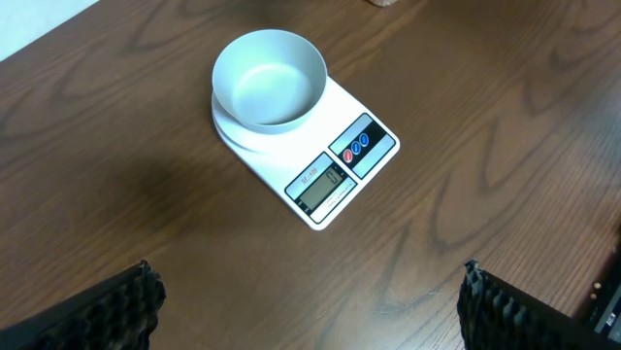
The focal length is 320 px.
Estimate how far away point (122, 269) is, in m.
0.339
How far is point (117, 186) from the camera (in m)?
0.369
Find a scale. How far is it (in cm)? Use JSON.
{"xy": [315, 161], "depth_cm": 36.6}
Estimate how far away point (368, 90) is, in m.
0.425
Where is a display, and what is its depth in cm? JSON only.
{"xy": [331, 179], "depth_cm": 36.4}
